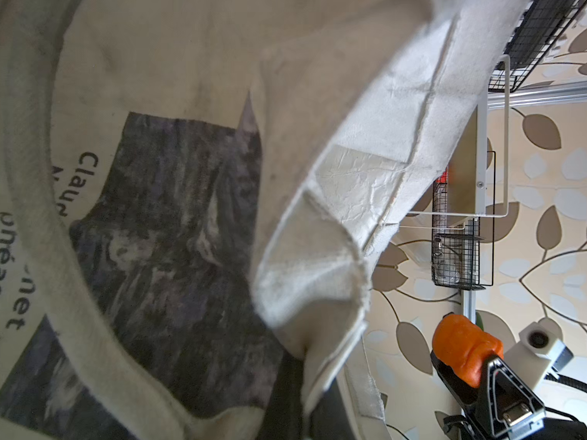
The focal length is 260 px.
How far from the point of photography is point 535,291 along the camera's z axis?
0.656 metres

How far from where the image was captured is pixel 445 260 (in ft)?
2.201

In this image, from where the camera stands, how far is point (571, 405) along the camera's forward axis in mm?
608

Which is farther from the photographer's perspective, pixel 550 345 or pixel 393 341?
pixel 393 341

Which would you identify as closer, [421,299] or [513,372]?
[513,372]

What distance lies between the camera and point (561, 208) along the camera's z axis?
0.649 metres

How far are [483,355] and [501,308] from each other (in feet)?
1.757

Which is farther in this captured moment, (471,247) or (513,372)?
(471,247)

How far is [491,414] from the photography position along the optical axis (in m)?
0.282

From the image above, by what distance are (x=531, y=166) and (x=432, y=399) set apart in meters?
0.687

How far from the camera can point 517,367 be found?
1.040 feet

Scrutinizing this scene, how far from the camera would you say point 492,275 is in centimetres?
68.5

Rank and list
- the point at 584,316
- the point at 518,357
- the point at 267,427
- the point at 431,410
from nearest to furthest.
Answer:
1. the point at 267,427
2. the point at 518,357
3. the point at 584,316
4. the point at 431,410

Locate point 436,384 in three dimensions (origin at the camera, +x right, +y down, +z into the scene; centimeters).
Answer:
(42.3, 45.3, 73.9)

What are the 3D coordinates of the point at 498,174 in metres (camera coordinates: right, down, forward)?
(0.591, -0.123, 0.707)

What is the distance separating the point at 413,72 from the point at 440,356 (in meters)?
0.361

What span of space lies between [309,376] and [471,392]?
0.362 metres

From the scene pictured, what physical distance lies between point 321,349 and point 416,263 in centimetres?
80.8

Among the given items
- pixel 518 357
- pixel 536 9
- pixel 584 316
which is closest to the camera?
pixel 536 9

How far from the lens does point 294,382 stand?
73mm

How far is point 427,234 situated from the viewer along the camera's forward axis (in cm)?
77.5

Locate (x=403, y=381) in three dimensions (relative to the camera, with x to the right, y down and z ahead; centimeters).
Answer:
(33.8, 46.1, 77.3)

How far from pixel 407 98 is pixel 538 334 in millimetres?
401
